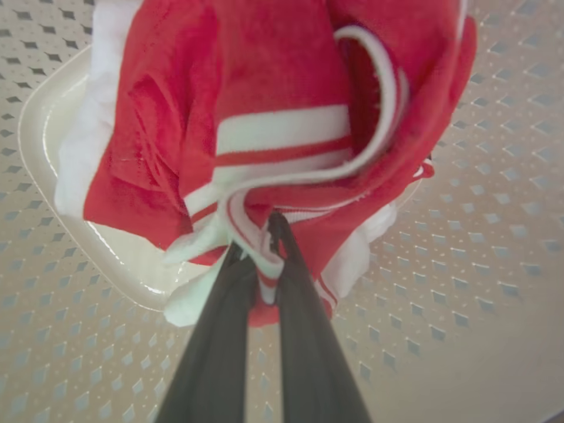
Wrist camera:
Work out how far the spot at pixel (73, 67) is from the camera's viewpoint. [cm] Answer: Around 16.1 cm.
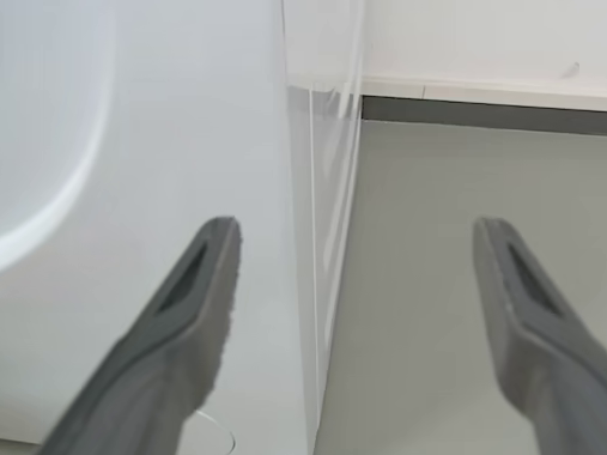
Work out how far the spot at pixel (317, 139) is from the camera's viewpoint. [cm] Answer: Around 35.1 cm.
